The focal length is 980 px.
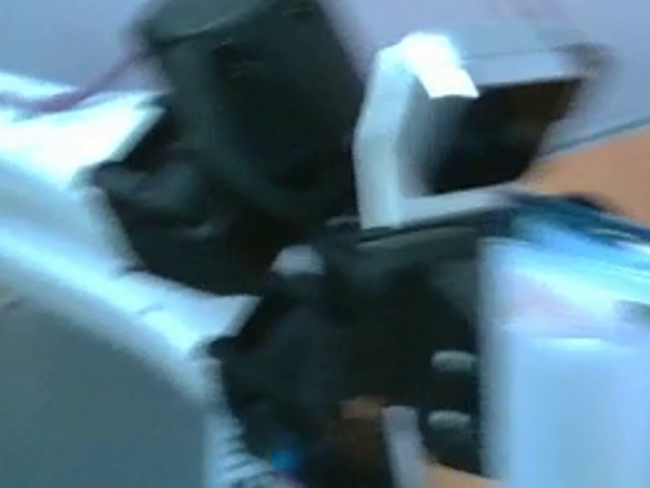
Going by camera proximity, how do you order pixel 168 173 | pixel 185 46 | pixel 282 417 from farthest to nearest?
pixel 282 417 → pixel 168 173 → pixel 185 46

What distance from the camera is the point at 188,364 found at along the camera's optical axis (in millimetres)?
495

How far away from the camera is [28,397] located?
0.73 metres

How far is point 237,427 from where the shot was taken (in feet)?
1.65

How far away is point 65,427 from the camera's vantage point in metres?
0.70

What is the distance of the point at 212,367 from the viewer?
0.48 metres

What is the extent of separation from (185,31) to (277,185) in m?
0.06

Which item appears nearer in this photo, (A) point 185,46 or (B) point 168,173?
(A) point 185,46

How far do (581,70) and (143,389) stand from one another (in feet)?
1.69

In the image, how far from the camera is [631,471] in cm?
19.4

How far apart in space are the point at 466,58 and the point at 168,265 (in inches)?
7.79

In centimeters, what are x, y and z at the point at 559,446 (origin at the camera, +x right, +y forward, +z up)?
(4.9, 20.1, -4.3)

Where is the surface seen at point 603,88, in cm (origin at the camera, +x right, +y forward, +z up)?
(23.1, 79.4, 12.8)

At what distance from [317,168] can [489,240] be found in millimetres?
88

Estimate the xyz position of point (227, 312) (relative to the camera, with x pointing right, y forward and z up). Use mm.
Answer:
(-46, 484, -34)

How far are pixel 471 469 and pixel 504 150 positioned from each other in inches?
3.57

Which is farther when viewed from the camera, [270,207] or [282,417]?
[282,417]

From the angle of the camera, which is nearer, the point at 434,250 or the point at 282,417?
the point at 434,250

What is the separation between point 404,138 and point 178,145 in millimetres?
168

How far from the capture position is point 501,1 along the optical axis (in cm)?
73.2

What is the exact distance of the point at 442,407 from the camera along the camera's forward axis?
11.02 inches

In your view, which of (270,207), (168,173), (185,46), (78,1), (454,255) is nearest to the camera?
(454,255)

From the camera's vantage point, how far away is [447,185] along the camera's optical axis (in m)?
0.27
